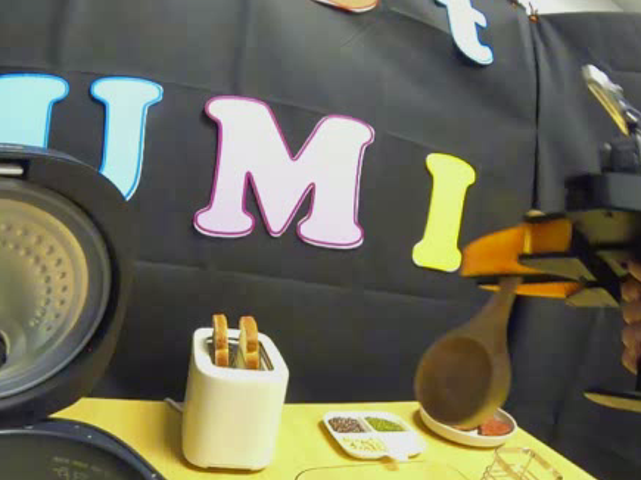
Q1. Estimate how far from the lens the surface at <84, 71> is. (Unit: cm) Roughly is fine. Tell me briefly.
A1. It's about 73 cm away.

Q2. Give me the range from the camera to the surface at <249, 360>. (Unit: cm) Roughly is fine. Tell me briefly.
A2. Its depth is about 59 cm.

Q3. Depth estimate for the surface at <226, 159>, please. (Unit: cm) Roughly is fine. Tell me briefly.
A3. Looks like 85 cm.

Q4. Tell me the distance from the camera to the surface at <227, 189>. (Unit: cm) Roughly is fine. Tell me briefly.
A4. 85 cm or so.

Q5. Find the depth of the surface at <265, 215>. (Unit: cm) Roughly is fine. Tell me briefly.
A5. The surface at <265, 215> sits about 88 cm away.

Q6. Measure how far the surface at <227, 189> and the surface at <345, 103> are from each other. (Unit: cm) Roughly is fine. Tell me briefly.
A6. About 32 cm apart.

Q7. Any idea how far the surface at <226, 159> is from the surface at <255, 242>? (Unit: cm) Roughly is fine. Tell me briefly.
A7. The distance is about 18 cm.

